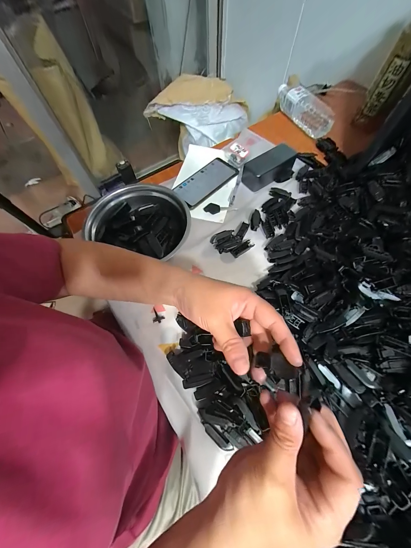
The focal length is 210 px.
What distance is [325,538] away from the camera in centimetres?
13.1

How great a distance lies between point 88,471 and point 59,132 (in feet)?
4.088

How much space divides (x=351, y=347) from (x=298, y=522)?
0.246 meters

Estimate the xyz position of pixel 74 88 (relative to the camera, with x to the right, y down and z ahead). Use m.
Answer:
(-0.587, -0.834, 0.925)

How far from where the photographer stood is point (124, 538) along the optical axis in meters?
0.294

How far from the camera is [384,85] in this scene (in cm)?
48.4

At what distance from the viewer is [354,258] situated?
14.33 inches

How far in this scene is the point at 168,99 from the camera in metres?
0.924

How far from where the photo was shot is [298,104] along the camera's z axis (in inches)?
21.93

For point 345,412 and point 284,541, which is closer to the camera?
point 284,541

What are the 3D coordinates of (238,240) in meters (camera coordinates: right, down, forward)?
(0.069, -0.071, 0.435)

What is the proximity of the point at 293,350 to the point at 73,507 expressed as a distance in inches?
7.85

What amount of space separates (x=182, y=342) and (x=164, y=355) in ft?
0.130

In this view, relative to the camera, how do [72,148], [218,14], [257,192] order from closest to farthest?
1. [257,192]
2. [218,14]
3. [72,148]

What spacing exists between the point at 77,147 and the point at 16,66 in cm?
30.0

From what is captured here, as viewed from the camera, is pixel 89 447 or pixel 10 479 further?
pixel 89 447

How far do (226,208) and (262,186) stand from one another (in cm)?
10.7

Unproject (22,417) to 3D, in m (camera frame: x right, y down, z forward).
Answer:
(-0.134, 0.105, 0.151)

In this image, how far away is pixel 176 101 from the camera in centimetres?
93.7

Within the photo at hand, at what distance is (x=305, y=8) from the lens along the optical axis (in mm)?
674

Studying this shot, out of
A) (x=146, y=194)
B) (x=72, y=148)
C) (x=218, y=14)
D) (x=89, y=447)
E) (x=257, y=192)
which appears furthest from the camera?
(x=72, y=148)

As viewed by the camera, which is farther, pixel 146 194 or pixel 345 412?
pixel 146 194

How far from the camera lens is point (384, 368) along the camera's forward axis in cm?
29.5
